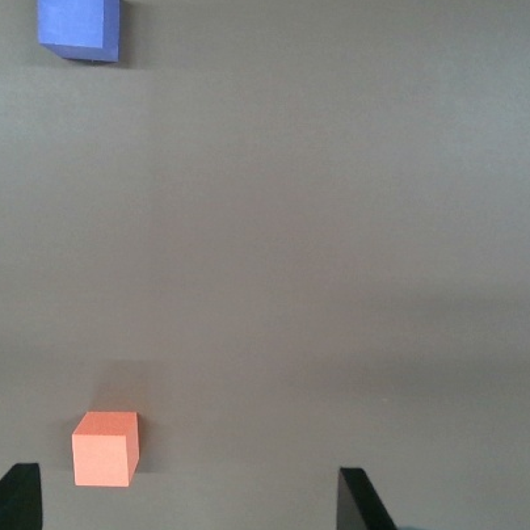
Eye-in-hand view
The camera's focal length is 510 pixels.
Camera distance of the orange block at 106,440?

I'd say 0.553 m.

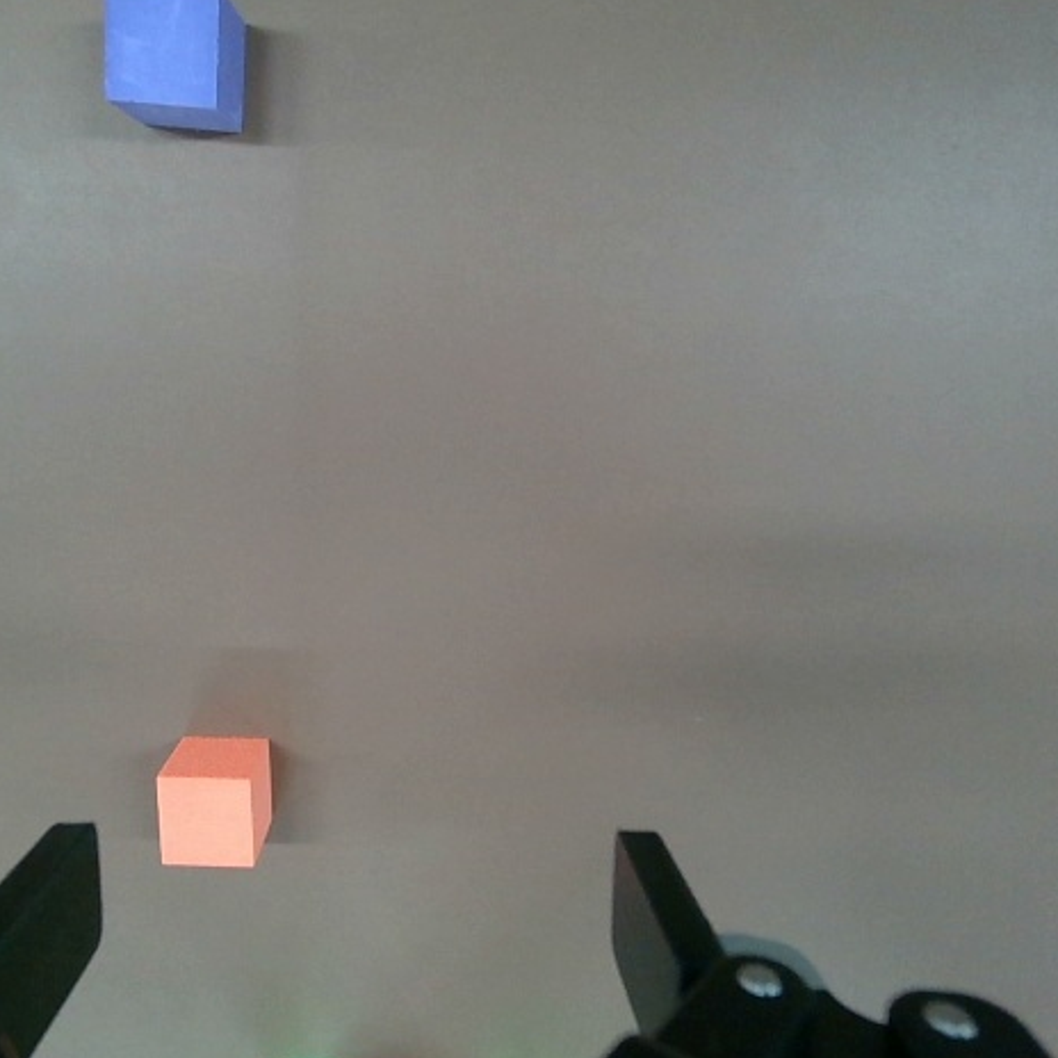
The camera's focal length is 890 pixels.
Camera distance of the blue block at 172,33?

I'd say 0.454 m.

